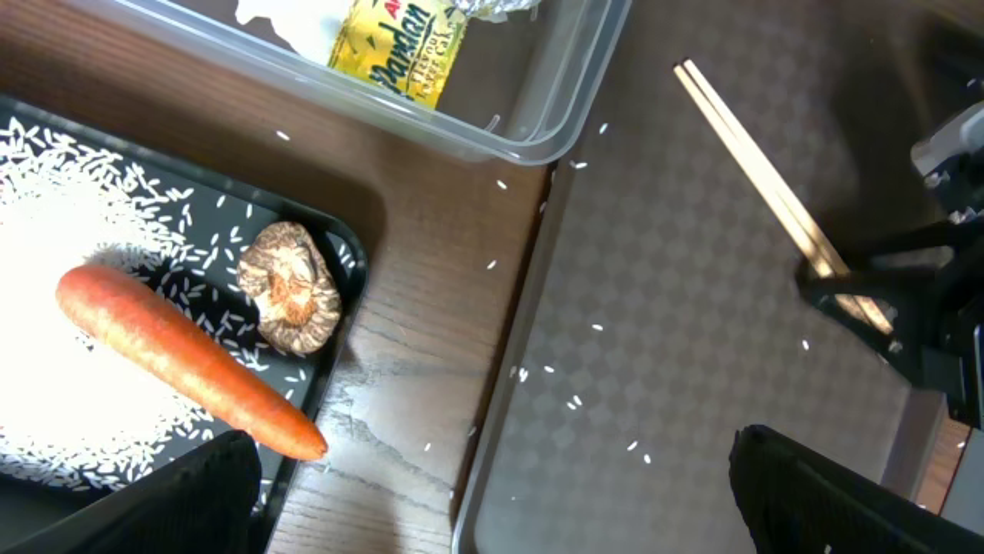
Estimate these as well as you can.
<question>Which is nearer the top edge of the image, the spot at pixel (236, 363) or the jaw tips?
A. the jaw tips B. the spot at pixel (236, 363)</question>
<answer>B</answer>
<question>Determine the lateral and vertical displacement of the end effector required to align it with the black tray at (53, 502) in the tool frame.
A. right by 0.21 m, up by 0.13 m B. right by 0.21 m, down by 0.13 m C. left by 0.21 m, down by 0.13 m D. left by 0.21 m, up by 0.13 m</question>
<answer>C</answer>
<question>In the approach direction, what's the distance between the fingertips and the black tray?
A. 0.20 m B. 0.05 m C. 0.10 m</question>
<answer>C</answer>
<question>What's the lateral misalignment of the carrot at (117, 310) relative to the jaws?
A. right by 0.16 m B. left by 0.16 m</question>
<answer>B</answer>
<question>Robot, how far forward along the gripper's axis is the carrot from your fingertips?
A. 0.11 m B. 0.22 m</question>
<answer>A</answer>
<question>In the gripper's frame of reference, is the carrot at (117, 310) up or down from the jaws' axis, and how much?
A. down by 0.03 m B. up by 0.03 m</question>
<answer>A</answer>
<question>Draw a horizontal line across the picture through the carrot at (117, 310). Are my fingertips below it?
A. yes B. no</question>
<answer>A</answer>
